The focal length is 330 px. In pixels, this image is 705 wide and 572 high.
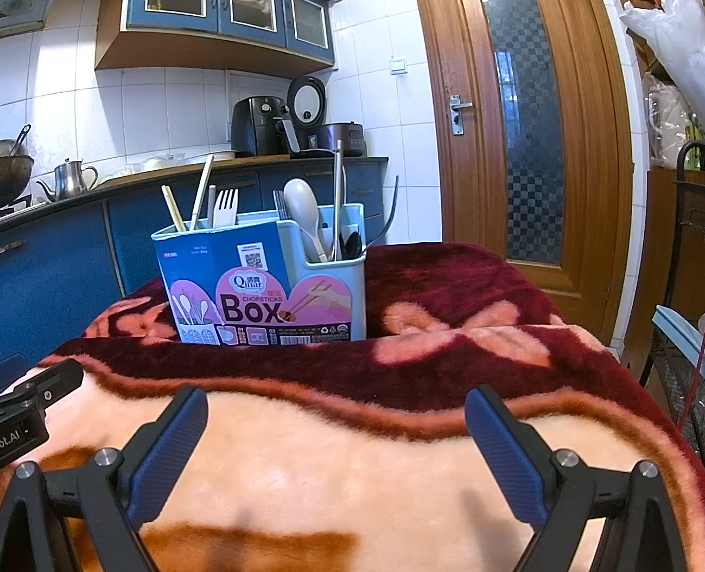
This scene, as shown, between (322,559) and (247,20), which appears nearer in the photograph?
(322,559)

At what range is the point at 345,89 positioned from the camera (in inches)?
58.29

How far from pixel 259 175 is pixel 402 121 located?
0.828 meters

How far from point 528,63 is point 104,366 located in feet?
5.176

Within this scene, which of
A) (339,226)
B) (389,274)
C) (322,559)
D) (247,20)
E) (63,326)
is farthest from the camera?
(247,20)

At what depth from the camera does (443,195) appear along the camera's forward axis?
1.406 m

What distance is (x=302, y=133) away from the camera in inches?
54.52

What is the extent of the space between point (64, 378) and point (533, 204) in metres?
1.477

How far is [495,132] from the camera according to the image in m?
1.184

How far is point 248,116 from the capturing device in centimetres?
111.3

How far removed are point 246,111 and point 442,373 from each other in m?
1.251

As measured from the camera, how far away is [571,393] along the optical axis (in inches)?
6.88

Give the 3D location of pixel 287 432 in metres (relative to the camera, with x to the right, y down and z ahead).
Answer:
(-0.037, 0.085, 0.177)

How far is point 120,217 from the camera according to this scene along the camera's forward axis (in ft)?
1.941

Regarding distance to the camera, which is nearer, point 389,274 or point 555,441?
point 555,441

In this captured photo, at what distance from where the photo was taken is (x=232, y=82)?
4.217 feet

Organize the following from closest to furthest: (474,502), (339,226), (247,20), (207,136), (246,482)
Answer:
(474,502)
(246,482)
(339,226)
(247,20)
(207,136)

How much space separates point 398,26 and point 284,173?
1002 mm

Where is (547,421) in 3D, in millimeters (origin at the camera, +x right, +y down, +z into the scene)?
(115, 77, 158)

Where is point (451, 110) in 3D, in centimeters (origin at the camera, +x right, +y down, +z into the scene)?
(43.2, -75.5, 124.5)

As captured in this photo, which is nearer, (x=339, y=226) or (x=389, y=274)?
(x=339, y=226)

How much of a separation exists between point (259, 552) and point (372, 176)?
1.498m

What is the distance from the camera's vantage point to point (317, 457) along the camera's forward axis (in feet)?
0.519
